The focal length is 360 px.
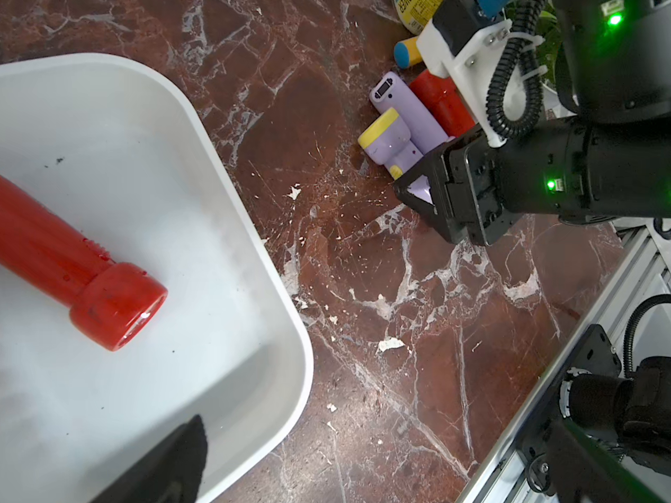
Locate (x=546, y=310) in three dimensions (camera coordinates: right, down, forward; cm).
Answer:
(26.3, 6.8, 41.6)

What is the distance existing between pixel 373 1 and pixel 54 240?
367mm

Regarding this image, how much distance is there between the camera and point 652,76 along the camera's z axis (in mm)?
129

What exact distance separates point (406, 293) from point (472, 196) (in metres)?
0.151

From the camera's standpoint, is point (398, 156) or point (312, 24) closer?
point (398, 156)

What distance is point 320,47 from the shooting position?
1.169 feet

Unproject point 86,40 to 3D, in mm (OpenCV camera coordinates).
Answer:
(-183, -148, 283)

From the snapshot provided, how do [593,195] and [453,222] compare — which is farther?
[453,222]

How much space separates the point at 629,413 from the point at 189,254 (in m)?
0.410

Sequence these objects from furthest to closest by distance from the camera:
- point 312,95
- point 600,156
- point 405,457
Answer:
1. point 312,95
2. point 405,457
3. point 600,156

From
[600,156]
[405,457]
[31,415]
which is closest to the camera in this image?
[600,156]

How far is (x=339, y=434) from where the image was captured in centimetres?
30.6

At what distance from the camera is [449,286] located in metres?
0.369

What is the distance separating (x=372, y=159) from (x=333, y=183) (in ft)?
0.144

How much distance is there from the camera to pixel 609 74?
5.41 inches

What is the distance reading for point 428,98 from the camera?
1.191ft

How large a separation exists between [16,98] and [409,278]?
307 millimetres

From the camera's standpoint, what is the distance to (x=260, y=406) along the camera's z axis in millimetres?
272

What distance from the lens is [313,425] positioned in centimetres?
30.0

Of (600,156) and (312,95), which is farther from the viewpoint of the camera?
(312,95)

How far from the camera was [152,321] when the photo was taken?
0.270m

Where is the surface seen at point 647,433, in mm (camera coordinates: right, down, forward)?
(282, 154, 295)

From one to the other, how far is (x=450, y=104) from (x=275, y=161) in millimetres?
193
